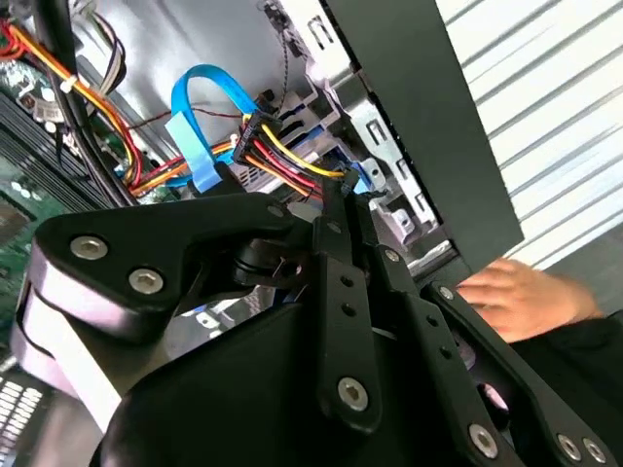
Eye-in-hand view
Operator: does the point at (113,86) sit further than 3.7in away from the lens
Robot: yes
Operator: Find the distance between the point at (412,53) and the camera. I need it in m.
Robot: 0.150m
